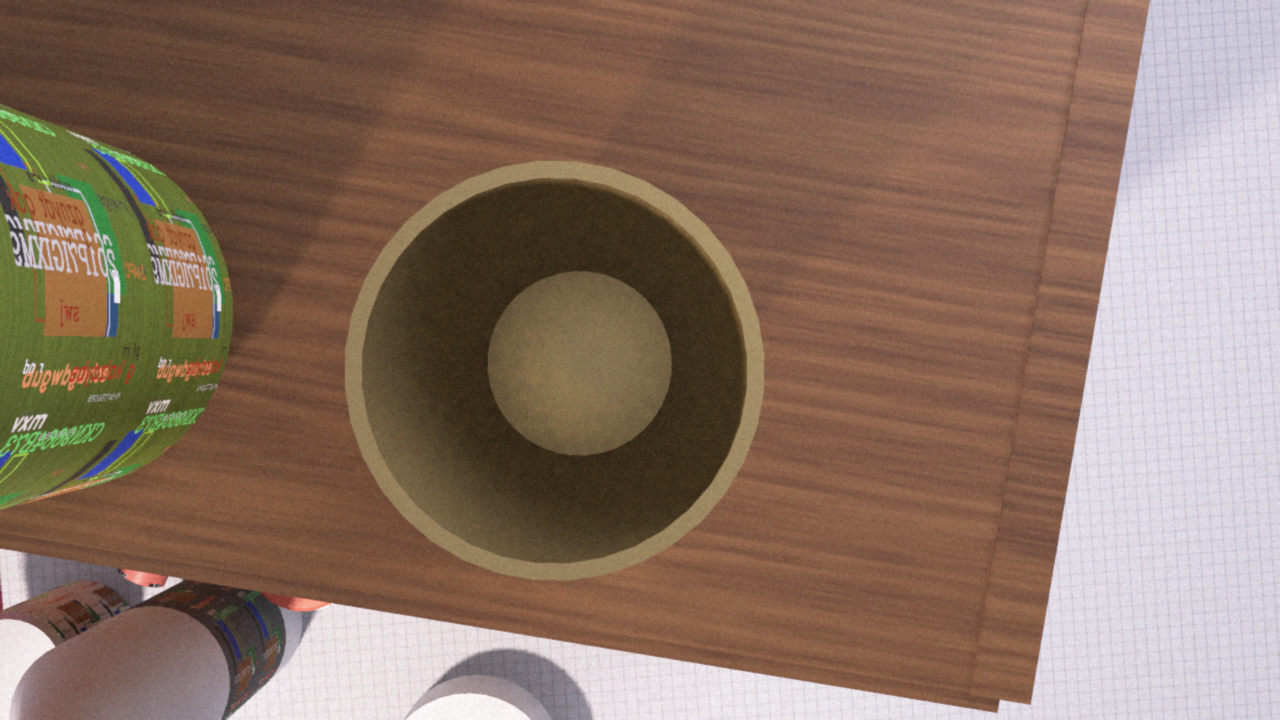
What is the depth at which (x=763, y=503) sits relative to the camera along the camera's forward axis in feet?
1.043

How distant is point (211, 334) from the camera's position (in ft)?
0.975

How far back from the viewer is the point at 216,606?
761mm

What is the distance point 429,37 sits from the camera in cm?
31.7

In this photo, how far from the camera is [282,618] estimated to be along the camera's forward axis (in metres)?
0.839

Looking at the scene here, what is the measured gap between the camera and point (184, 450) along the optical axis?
0.318 metres

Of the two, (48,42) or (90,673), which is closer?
(48,42)

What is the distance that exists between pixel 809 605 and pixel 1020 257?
4.00 inches

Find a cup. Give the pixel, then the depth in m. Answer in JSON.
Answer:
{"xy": [554, 370], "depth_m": 0.314}

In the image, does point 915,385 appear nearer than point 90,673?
Yes

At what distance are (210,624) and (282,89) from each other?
49.7cm

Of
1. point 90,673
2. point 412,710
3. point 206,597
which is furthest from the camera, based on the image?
point 412,710

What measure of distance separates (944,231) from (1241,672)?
2.310ft

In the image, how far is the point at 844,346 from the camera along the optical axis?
0.318 meters

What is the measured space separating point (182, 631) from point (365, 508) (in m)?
0.438

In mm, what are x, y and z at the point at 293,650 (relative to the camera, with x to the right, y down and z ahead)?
(-237, 199, 871)

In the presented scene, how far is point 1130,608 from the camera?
881 millimetres

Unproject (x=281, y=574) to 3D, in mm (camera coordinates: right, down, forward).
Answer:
(-90, 54, 318)
